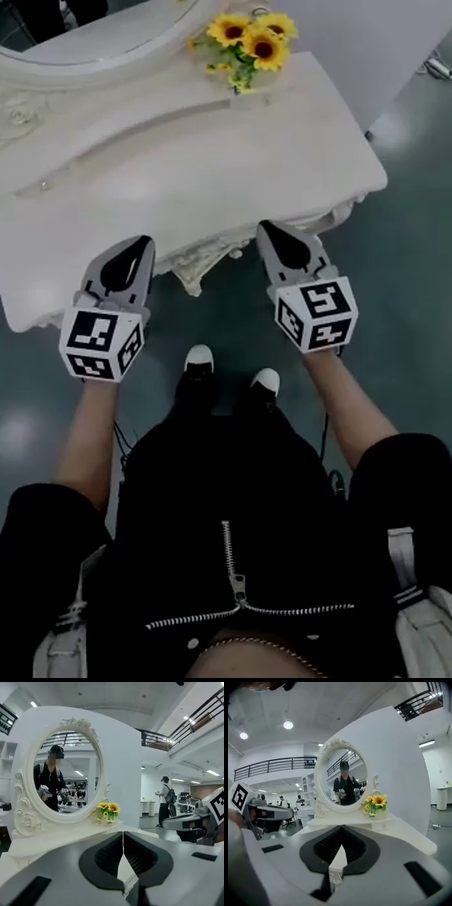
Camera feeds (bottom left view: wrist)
What's the distance from my viewpoint to the point at (x=110, y=815) in millimeters?

494

Depth reading at the point at (x=132, y=739) in millimeters?

910

Estimate the distance between the camera and the point at (x=97, y=776). I need it in millimeters.

588

From the camera's point of view, is the point at (x=151, y=760) or the point at (x=94, y=791) farther away?

point at (x=151, y=760)

Please tell me the depth of the point at (x=110, y=829) as seen from the camera. I need it in millimeters.

520

Quick one: depth of the point at (x=81, y=810) in millimeters?

503

